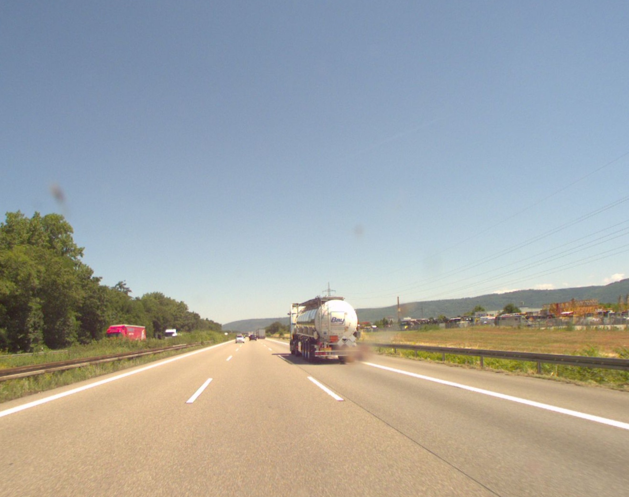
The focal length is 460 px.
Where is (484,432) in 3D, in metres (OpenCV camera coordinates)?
(2.51, 2.75, 7.08)

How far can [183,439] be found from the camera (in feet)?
20.4

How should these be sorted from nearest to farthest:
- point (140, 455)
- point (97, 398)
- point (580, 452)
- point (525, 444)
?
point (140, 455), point (580, 452), point (525, 444), point (97, 398)

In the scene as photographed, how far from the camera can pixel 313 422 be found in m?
7.74

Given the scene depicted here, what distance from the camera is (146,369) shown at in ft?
66.5

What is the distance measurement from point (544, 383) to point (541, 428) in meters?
7.11

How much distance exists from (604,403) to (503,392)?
7.42ft

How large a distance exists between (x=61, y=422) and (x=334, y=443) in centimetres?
499

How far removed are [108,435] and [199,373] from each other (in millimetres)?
11804

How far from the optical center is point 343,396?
427 inches

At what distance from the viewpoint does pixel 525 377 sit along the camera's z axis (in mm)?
15710

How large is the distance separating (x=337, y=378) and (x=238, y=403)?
6388mm

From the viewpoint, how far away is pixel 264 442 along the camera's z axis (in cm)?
613

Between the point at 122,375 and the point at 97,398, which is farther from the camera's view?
the point at 122,375

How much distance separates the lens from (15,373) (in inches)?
448

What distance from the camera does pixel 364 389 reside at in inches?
493

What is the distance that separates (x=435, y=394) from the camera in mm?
11426

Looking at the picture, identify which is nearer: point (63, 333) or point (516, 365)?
point (516, 365)

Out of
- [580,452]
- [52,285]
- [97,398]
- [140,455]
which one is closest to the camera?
[140,455]

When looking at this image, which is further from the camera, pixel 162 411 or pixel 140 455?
pixel 162 411

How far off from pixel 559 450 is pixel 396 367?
1430 centimetres

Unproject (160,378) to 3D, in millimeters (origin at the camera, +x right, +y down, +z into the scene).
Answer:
(-5586, 4588, 15604)

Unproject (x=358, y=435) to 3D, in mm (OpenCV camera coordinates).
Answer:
(635, 2738, 6713)
